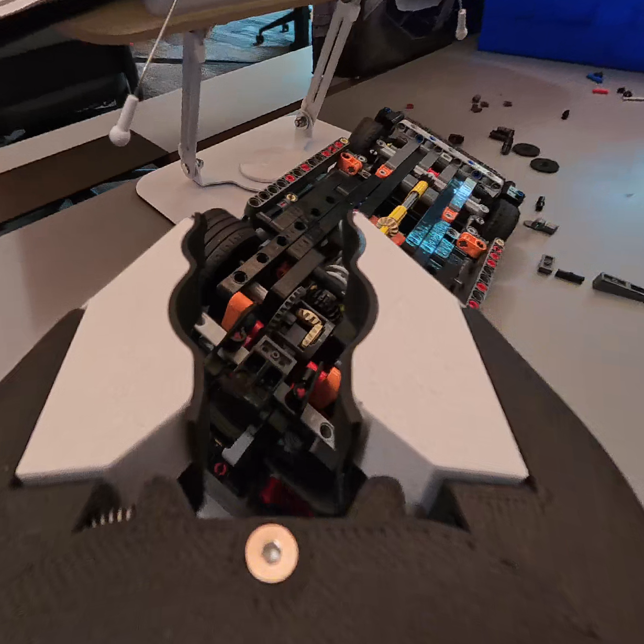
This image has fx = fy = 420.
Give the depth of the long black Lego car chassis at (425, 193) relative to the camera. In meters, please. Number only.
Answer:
0.264
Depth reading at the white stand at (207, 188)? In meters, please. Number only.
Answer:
0.364
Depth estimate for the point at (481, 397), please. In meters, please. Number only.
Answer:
0.079
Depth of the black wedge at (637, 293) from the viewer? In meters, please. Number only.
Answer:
0.294
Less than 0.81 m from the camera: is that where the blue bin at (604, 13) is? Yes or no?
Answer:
Yes
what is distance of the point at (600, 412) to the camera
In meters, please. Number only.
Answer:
0.245
